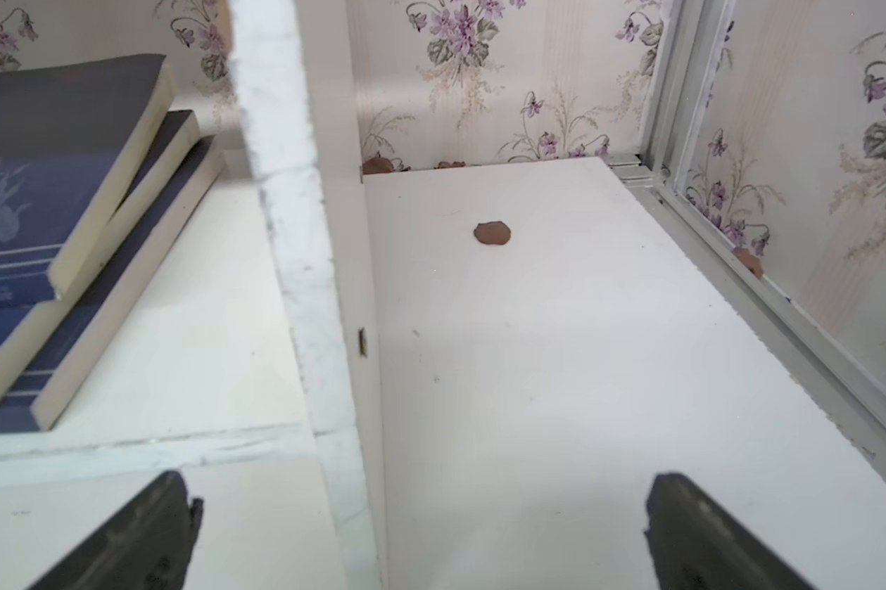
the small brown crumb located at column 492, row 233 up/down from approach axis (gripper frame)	down by 0.085 m
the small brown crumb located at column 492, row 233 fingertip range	0.296 m
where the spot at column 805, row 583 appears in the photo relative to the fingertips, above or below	below
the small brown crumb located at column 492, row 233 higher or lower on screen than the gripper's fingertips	higher
